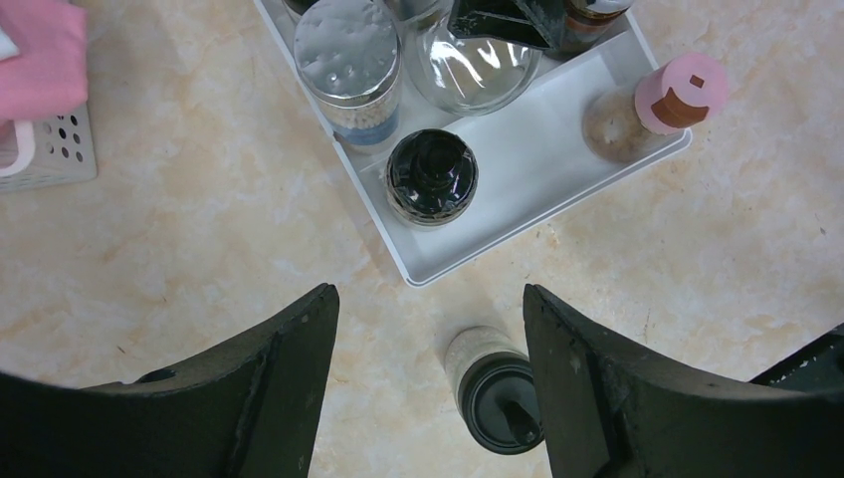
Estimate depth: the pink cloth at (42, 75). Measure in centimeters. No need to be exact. The depth is 27 centimeters.
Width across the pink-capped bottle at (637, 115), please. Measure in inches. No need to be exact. Approximately 2 inches.
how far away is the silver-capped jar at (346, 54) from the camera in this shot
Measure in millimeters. Maybe 227 millimeters.
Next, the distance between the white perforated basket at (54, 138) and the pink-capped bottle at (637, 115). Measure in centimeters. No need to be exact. They're about 43 centimeters apart.
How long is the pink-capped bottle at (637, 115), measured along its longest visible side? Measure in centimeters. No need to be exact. That's around 12 centimeters.
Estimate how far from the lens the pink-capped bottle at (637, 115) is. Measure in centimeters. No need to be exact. Depth: 32 centimeters.
